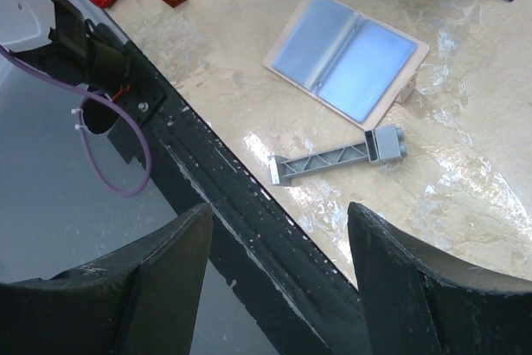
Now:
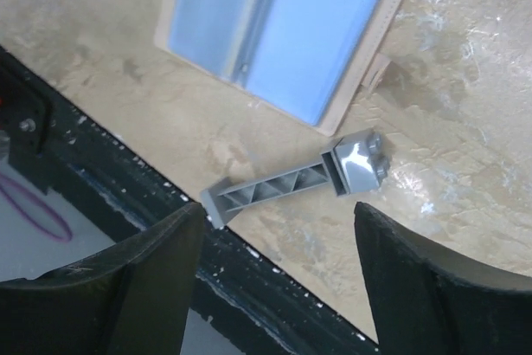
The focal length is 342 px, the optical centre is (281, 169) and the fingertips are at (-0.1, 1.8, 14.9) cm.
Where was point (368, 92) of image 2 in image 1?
[398, 107]
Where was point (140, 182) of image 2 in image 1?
[214, 158]
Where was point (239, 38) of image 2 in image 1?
[320, 67]
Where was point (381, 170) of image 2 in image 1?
[404, 148]
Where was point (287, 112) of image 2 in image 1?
[343, 113]
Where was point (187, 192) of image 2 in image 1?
[249, 168]
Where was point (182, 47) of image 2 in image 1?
[282, 66]
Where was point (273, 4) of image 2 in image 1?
[348, 50]
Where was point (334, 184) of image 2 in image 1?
[369, 154]
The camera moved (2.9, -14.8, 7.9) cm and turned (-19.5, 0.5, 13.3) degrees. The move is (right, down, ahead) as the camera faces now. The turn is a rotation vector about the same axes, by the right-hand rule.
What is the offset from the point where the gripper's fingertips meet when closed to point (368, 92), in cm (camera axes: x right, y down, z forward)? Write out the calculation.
Same point in image 1: (398, 107)
Lens distortion: small
With the camera's turn undone = (398, 107) rotated by (19.5, -0.5, -13.3) degrees = (377, -56)
Parallax in y = -56 - 92 = -148 px
Pixels from centre = -56 - 169 = -225 px
Depth = (focal length · move down - pixels from centre · move ahead) / parallax = (342 · (-14.8) - (-225) · 7.9) / (-148) = (-5061.6 - (-1777.5)) / (-148) = -3284.1 / (-148) = 22.2 cm
Right of the camera = (x - centre x) · depth / focal length = (368 - 281) · 22.2 / 342 = 5.6 cm
Down from the camera = (y - centre y) · depth / focal length = (92 - 169) · 22.2 / 342 = -5.0 cm
Offset = (right, down, depth) - fingertips = (5.6, -5.0, 22.2) - (-0.1, 1.8, 14.9) = (5.7, -6.8, 7.3) cm
Is that point where the fingertips would close? no
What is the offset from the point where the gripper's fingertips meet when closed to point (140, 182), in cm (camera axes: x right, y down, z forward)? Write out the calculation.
Same point in image 1: (214, 158)
Lens distortion: small
With the camera's turn undone = (214, 158) rotated by (19.5, -0.5, -13.3) degrees = (192, 54)
Parallax in y = 54 - 182 = -128 px
Pixels from centre = 54 - 169 = -115 px
Depth = (focal length · move down - pixels from centre · move ahead) / parallax = (342 · (-14.8) - (-115) · 7.9) / (-128) = (-5061.6 - (-908.5)) / (-128) = -4153.1 / (-128) = 32.4 cm
Right of the camera = (x - centre x) · depth / focal length = (140 - 281) · 32.4 / 342 = -13.4 cm
Down from the camera = (y - centre y) · depth / focal length = (182 - 169) · 32.4 / 342 = 1.2 cm
Offset = (right, down, depth) - fingertips = (-13.4, 1.2, 32.4) - (-0.1, 1.8, 14.9) = (-13.3, -0.6, 17.5) cm
Is that point where the fingertips would close? no
